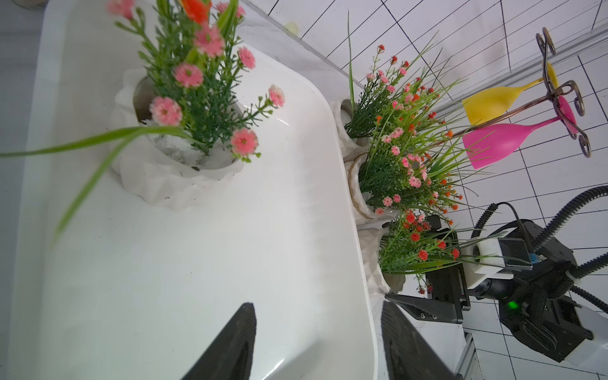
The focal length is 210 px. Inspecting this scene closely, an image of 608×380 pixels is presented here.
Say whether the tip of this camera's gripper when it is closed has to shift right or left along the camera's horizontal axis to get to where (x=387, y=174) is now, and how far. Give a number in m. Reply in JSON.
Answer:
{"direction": "right", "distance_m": 0.087}

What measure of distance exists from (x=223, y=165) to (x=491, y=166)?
0.83 meters

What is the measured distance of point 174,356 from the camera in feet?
0.55

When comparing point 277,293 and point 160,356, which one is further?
point 277,293

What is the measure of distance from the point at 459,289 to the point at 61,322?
14.24 inches

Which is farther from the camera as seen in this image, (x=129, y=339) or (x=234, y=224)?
(x=234, y=224)

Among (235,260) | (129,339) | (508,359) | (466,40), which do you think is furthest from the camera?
(508,359)

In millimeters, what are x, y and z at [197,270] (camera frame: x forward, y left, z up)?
(193, 105, -68)

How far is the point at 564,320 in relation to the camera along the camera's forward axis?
0.900 ft

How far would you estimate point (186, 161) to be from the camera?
14.9 centimetres

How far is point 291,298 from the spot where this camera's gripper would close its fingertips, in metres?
0.18

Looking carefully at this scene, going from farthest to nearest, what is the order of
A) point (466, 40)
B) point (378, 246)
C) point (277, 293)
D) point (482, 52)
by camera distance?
point (482, 52), point (466, 40), point (378, 246), point (277, 293)

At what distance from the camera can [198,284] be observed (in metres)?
0.19

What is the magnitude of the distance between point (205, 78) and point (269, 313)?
22.2 cm

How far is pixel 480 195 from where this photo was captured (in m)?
0.70

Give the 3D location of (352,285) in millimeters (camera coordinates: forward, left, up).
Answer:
(257, -47, -108)

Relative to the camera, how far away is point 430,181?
10.93 inches

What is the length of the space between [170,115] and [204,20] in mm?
35

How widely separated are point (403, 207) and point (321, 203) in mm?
105

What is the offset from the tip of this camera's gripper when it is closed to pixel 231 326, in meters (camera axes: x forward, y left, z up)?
(-0.019, 0.029, 0.005)

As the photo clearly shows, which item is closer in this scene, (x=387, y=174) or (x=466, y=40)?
(x=387, y=174)

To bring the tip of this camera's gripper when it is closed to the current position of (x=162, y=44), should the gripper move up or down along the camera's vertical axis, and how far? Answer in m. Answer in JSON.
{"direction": "up", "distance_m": 0.104}

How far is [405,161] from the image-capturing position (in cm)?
22.0

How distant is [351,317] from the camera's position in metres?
0.26

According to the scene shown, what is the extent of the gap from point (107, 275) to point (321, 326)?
0.23 meters

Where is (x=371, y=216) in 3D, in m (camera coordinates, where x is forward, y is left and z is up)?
(0.285, -0.078, -0.032)

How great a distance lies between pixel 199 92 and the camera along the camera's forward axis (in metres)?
0.10
